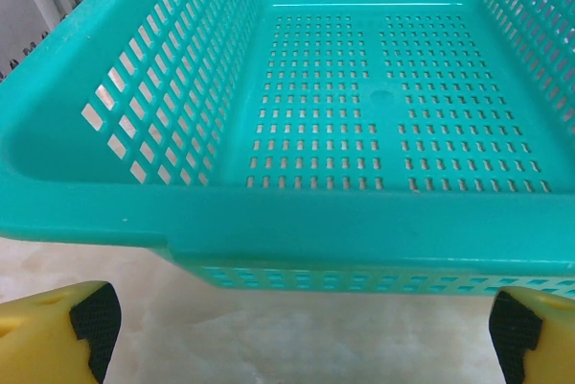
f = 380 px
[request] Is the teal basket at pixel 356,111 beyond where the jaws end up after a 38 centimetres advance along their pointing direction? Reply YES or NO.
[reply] NO.
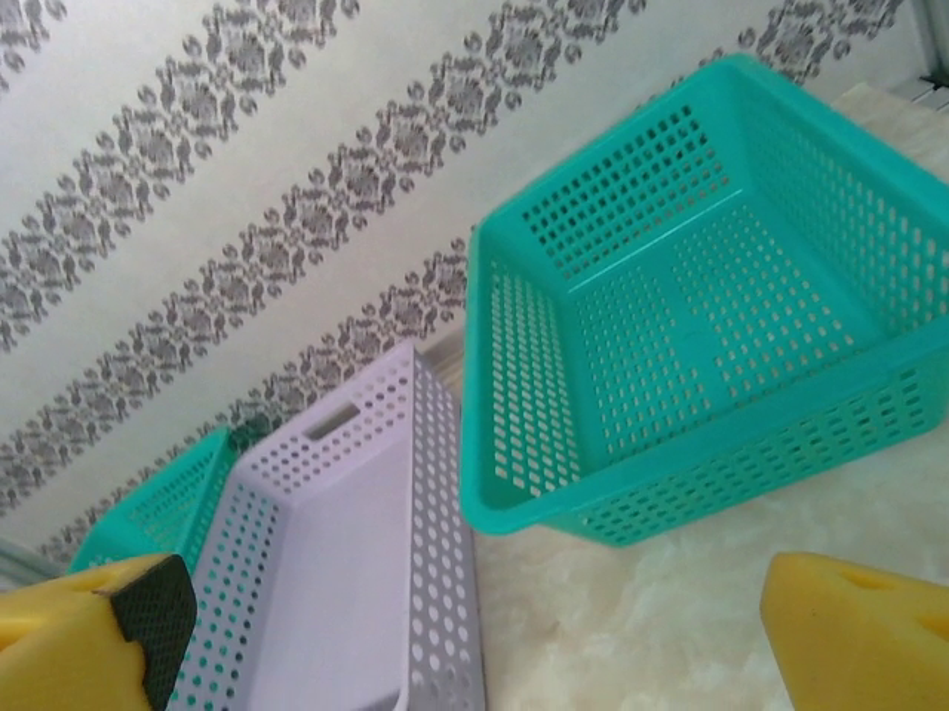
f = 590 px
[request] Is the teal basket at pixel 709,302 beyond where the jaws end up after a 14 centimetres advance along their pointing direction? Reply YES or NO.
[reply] YES.
